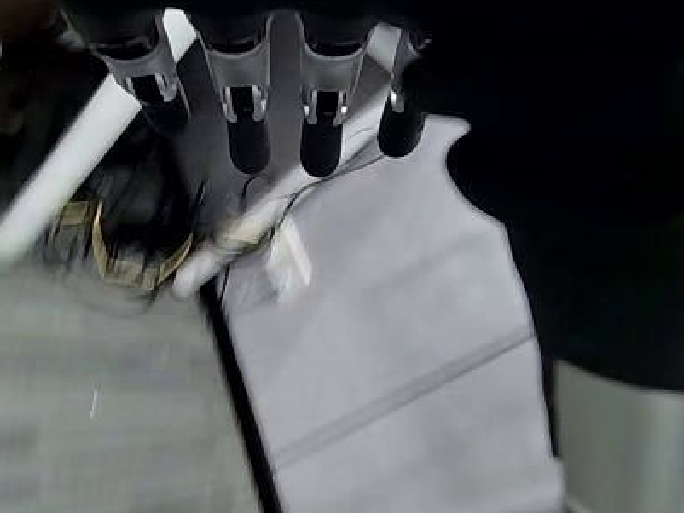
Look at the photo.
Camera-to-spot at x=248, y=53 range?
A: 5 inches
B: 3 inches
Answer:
A
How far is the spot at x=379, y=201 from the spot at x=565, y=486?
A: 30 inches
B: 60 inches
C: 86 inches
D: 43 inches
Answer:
A
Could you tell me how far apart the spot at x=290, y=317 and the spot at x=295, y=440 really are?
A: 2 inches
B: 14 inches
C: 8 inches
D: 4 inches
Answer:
C
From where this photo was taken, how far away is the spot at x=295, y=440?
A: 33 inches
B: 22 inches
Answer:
A
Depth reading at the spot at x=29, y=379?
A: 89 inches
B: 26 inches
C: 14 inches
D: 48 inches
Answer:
B
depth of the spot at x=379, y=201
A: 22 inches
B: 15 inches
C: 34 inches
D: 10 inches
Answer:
C
